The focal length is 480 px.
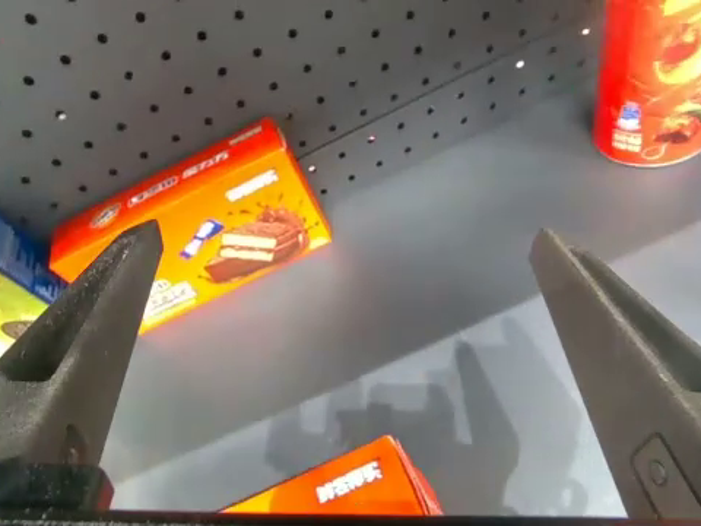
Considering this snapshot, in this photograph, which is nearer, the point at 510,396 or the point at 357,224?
the point at 510,396

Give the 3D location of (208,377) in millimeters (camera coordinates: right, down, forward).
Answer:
(-99, 81, 336)

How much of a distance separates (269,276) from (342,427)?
13.5 centimetres

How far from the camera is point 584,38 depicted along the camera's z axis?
1.249ft

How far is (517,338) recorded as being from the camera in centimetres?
30.0

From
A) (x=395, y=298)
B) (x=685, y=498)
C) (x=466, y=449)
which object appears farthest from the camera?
(x=395, y=298)

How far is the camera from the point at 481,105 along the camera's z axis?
1.280 feet

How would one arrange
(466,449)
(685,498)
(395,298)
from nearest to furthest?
(685,498) → (466,449) → (395,298)

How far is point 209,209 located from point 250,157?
0.147ft

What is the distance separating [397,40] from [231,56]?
0.363 feet

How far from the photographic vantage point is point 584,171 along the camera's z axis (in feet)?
1.184

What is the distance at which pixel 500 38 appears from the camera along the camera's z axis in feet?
1.166

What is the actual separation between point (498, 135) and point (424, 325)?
179mm

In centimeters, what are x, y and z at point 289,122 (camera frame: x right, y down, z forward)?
(-4.2, -9.8, 34.2)

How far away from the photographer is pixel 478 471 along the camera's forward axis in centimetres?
26.1

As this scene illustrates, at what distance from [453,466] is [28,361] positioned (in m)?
0.235

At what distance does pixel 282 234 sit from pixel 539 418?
20.2 cm

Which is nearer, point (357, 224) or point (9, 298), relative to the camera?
point (9, 298)

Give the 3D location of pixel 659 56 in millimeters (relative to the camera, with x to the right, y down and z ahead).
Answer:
(163, -110, 276)

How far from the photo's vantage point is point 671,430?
3.16 inches

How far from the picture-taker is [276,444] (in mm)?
294

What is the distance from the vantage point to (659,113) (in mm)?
305
